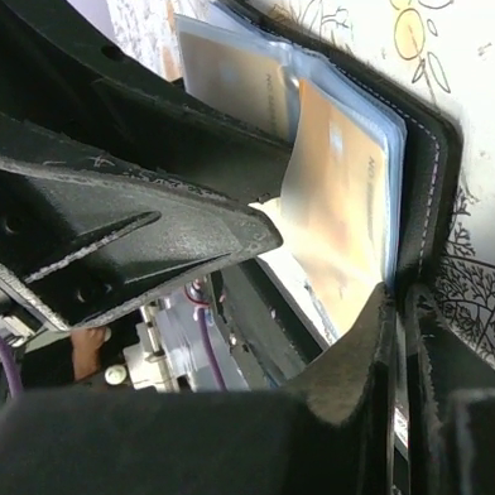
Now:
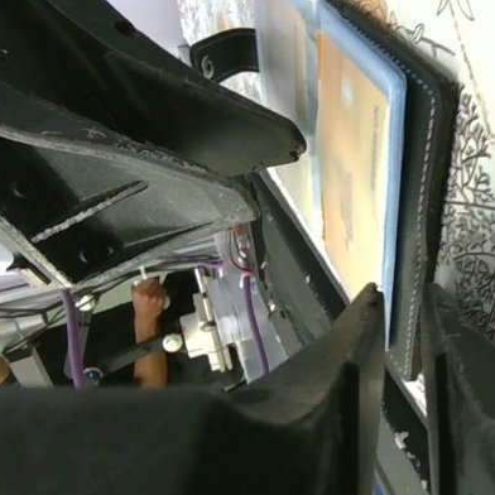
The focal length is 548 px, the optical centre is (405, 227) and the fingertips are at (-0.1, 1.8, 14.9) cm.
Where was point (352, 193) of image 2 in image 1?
[345, 235]
